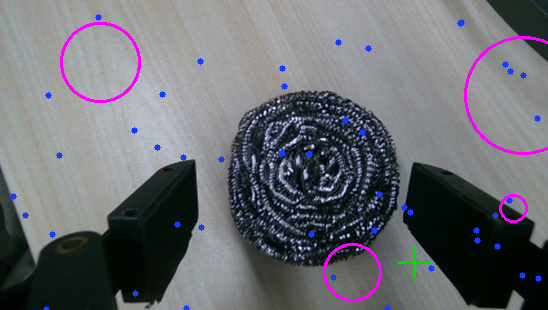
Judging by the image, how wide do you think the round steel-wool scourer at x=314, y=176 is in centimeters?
It's about 5.3 cm across.
